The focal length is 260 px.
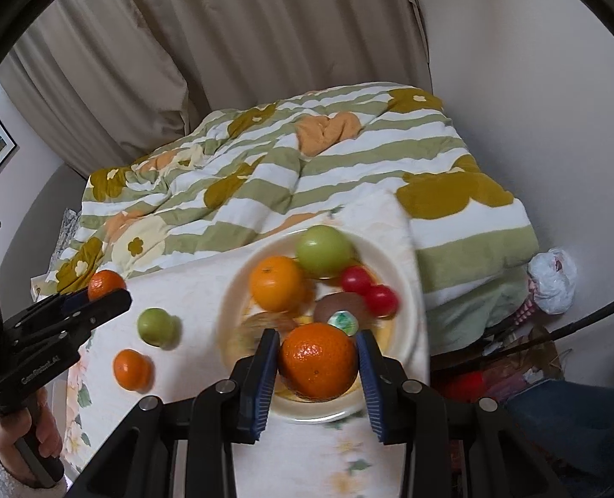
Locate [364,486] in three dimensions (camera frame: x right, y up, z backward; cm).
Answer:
(4.9, -20.4, -15.0)

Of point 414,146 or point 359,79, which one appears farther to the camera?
point 359,79

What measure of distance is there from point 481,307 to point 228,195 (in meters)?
0.695

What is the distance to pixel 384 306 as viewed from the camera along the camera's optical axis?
21.2 cm

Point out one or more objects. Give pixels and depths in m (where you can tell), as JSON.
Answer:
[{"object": "white plastic bag", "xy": [553, 284]}, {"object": "orange mandarin", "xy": [130, 368], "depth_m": 0.251}, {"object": "white floral cloth", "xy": [188, 305], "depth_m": 0.324}, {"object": "kiwi", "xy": [339, 307], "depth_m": 0.209}, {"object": "larger mandarin", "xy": [317, 360], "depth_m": 0.098}, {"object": "green apple", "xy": [324, 250], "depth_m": 0.239}]

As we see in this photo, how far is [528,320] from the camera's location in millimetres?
541

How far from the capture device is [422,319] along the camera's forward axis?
0.208 m

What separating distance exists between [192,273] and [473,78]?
96.4 centimetres

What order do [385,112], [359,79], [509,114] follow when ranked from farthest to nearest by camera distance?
1. [359,79]
2. [385,112]
3. [509,114]

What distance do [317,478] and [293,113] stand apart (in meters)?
1.039

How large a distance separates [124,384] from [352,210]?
1.249 feet

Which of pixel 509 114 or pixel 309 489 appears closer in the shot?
pixel 309 489

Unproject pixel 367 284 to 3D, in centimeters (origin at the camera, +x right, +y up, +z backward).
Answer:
(5.6, -3.2, -23.6)

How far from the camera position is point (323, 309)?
21.6 centimetres

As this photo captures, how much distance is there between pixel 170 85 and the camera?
92.0 cm

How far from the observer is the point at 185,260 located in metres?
0.630

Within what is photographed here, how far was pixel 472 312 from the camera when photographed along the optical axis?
17.72 inches

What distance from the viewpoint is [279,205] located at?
0.640 m
